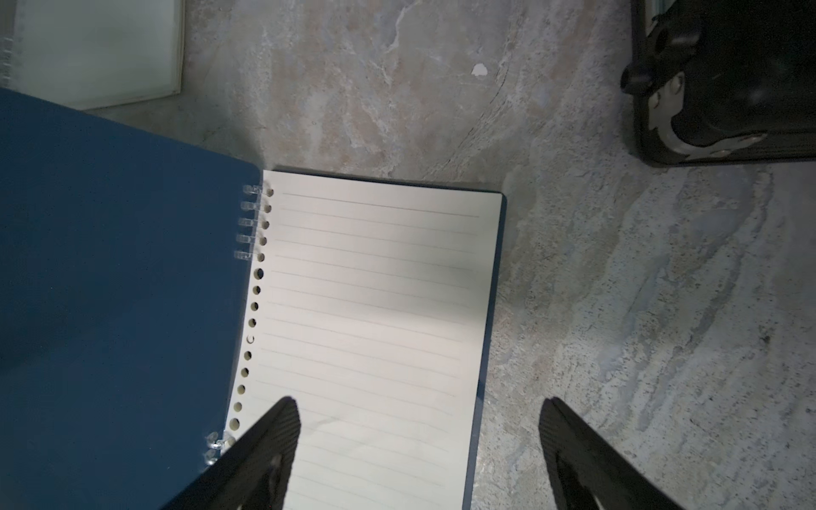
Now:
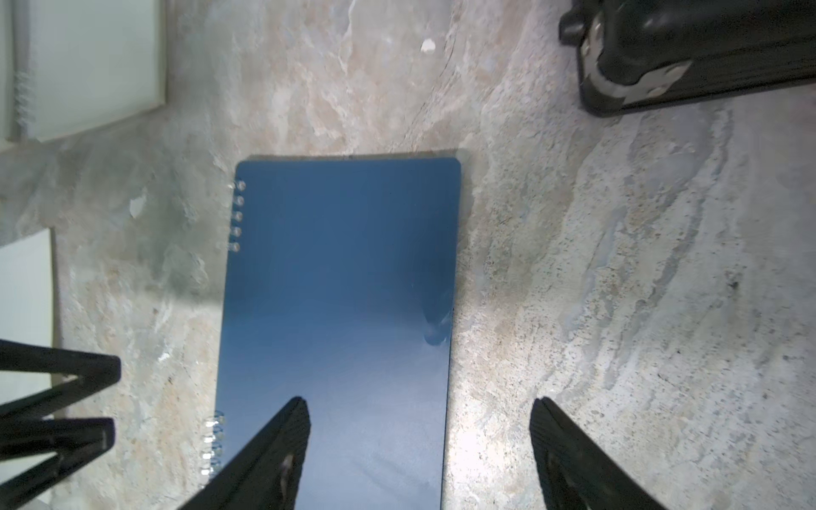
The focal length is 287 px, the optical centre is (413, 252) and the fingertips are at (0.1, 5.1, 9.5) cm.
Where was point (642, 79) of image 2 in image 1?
[716, 143]
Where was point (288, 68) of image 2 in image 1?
[326, 72]
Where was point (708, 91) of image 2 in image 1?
[760, 156]
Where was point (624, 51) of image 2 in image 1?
[710, 117]
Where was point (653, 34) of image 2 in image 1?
[750, 108]
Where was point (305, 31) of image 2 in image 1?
[346, 36]
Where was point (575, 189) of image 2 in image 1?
[621, 232]
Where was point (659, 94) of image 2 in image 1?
[721, 156]
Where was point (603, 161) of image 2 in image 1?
[649, 208]
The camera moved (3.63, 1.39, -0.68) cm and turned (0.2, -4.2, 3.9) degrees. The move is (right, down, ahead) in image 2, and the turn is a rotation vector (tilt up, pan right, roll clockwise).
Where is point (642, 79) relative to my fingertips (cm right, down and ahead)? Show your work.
Match in image 1: (716, 143)
Lens distortion: small
Without the rotation = (716, 143) rotated by (-0.2, 4.2, -3.9) degrees = (755, 112)
Shift in x = 755 - 642 = 113 px
Pixels from centre = 755 - 413 = 342 px
Depth = (focal length × move right - pixels from centre × move ahead) / shift = (287 × 3.63 - 342 × (-0.68)) / 113 = (1041.81 - (-232.56)) / 113 = 1274.37 / 113 = 11.3 cm
Right of the camera ≈ 9.1 cm
Down from the camera ≈ -6.4 cm
From the fingertips = (right, down, depth) - fingertips = (9.1, -6.4, 11.3) - (0.1, 5.1, 9.5) = (9.0, -11.5, 1.8) cm
Would closing now pinch that exact spot? no
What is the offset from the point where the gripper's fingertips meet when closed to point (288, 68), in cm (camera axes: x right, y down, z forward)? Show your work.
Match in image 1: (326, 72)
Lens distortion: small
Without the rotation = (326, 72) rotated by (-0.2, 4.2, -3.9) degrees = (337, 83)
Shift in x = 337 - 288 = 49 px
Pixels from centre = 337 - 413 = -76 px
Depth = (focal length × move right - pixels from centre × move ahead) / shift = (287 × 3.63 - (-76) × (-0.68)) / 49 = (1041.81 - 51.68) / 49 = 990.13 / 49 = 20.2 cm
Right of the camera ≈ -8.8 cm
Down from the camera ≈ -12.1 cm
From the fingertips = (right, down, depth) - fingertips = (-8.8, -12.1, 20.2) - (0.1, 5.1, 9.5) = (-8.9, -17.2, 10.7) cm
Would closing now pinch that exact spot? no
